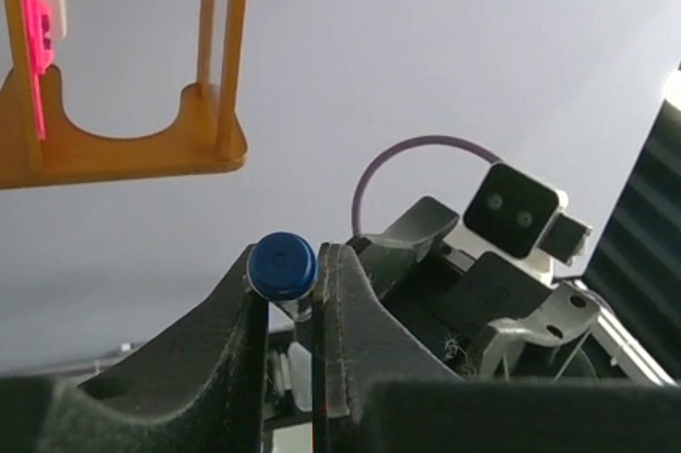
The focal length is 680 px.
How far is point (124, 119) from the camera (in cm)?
70.9
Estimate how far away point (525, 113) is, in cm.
90.9
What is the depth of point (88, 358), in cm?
88.2
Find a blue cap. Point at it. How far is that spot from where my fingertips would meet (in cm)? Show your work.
Where the fingertips would meet: at (295, 256), depth ≈ 14.9 cm
Blue cap: at (281, 258), depth ≈ 11.7 cm
Ahead = object depth - fingertip depth = 11.7 - 14.9 = -3.2 cm
Right of the fingertips ≈ -0.1 cm
Down from the fingertips ≈ -0.4 cm
Total distance = √(ahead² + right² + down²) = √((-3.2)² + (-0.1)² + (-0.4)²) = 3.2 cm
